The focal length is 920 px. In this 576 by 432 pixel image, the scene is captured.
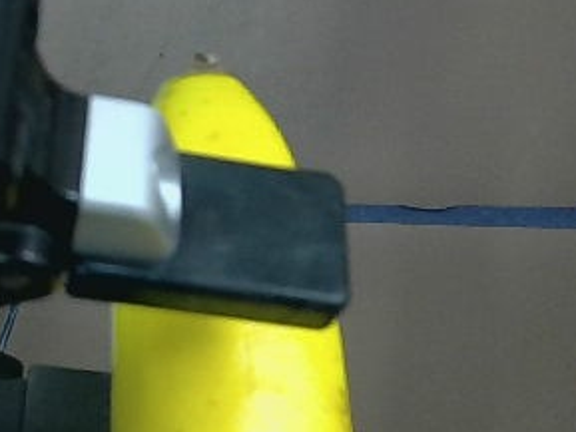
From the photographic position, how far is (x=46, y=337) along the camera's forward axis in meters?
0.593

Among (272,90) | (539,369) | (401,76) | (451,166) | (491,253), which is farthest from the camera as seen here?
(272,90)

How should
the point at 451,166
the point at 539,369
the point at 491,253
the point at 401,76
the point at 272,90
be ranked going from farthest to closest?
the point at 272,90
the point at 401,76
the point at 451,166
the point at 491,253
the point at 539,369

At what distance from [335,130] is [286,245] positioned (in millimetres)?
379

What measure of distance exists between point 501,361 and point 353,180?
0.131m

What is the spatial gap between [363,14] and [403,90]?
0.200 ft

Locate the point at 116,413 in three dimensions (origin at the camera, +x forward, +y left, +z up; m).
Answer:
(0.153, 0.029, -0.034)

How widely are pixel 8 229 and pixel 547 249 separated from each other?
13.28 inches

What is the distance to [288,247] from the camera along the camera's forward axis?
0.141m

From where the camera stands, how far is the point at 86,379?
22.7 centimetres

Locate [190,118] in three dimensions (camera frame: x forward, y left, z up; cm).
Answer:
(17.0, 1.8, 1.8)

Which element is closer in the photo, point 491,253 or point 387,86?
point 491,253

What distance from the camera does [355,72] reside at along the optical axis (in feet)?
1.714

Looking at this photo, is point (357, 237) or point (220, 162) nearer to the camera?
point (220, 162)

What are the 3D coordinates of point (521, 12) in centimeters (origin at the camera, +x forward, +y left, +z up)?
(47.6, -11.1, 9.7)

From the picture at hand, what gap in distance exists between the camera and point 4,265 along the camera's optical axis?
120 mm

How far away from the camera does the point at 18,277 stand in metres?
0.123

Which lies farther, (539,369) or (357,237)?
(357,237)

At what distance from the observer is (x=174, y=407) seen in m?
0.143

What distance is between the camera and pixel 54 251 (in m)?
0.124

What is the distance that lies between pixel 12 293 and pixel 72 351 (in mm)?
463

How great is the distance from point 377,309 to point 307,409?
317 mm

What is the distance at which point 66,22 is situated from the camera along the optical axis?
28.01 inches
